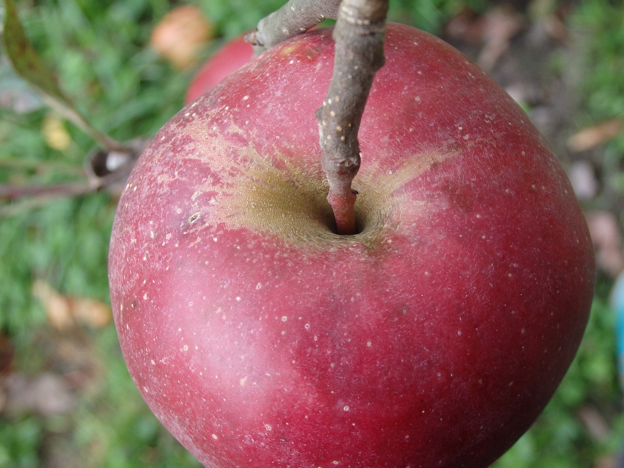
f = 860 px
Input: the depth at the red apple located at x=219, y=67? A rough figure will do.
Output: About 261 mm.
